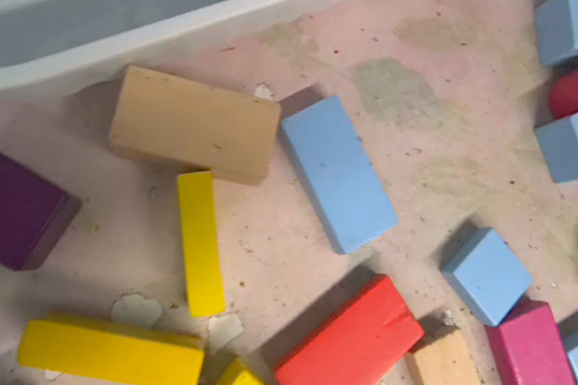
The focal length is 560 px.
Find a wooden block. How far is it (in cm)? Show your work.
Location: (181, 122)
Edges: (116, 108), (273, 144)
Apparent size = sqrt((273 - 116)^2 + (144 - 108)^2) = 161 px
Real size: about 5.9 cm
Depth = focal length * real size / apparent size = 560 * 5.9 / 161 = 20.5 cm
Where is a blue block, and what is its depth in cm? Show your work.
Location: (355, 210)
Edges: (307, 190), (369, 160)
Apparent size = sqrt((369 - 307)^2 + (190 - 160)^2) = 69 px
Real size: about 2.9 cm
Depth = focal length * real size / apparent size = 560 * 2.9 / 69 = 23.5 cm
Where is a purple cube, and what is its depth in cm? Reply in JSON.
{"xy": [8, 216], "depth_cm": 19.3}
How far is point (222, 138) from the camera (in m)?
0.218
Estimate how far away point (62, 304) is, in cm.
21.7
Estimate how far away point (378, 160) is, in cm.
26.5
